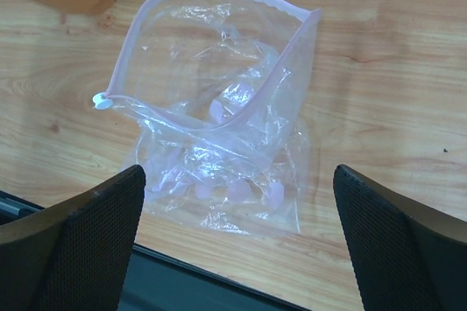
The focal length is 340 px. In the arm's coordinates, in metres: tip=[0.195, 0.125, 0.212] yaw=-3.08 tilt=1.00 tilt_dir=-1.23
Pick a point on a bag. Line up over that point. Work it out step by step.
Bag: pixel (213, 72)
Spot straight below the gripper: (322, 160)
Offset right in the image ~ -0.121 m
Offset up in the image ~ 0.101 m
Image right, in the arm's axes = (cos(yaw), sin(yaw)) = (cos(-3.08), sin(-3.08)) = (-0.998, -0.062)
Image up, in the arm's axes = (-sin(yaw), cos(yaw)) = (0.062, -0.998)
Move = offset right * image right + offset up * image up = -0.121 * (-0.998, -0.062) + 0.101 * (0.062, -0.998) = (0.127, -0.093) m
Goal = tip + move = (0.195, 0.125) + (0.127, -0.093) = (0.322, 0.032) m
Distance to move = sqrt(0.127**2 + (-0.093)**2) = 0.157 m
Already lined up (within 0.02 m)? 0.157 >= 0.02, so no
